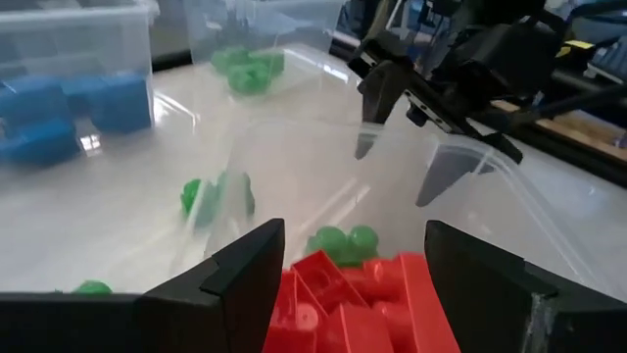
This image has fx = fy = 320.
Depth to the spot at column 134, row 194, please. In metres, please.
The depth is 0.330 m.

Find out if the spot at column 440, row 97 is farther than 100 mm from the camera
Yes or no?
yes

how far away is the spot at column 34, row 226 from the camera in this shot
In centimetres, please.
Estimated at 28.2 cm.

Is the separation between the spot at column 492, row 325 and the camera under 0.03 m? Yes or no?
no

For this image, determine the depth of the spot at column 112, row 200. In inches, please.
Estimated at 12.6 in.

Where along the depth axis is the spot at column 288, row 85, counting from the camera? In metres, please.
Around 0.578 m.

